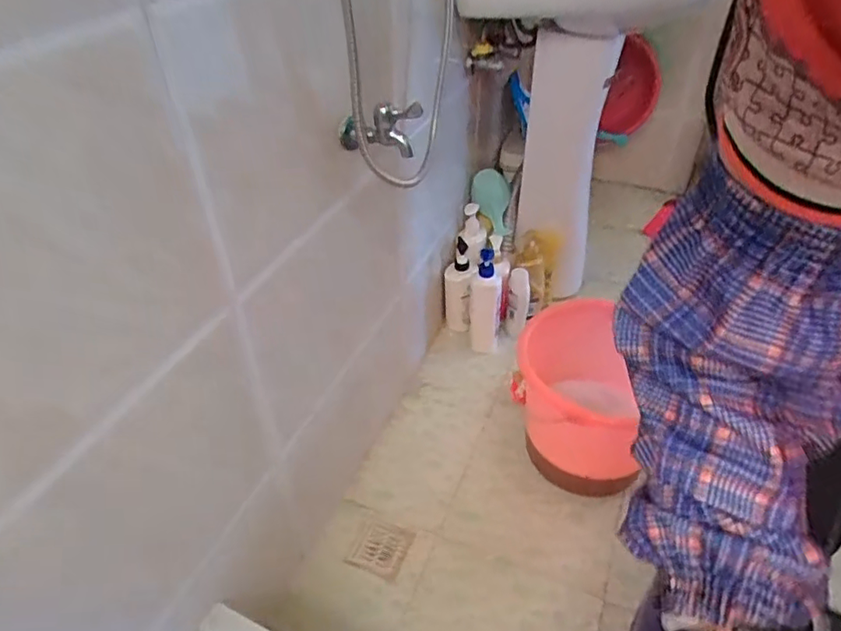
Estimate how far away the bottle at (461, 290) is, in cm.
118.9
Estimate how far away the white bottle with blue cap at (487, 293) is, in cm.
116.2
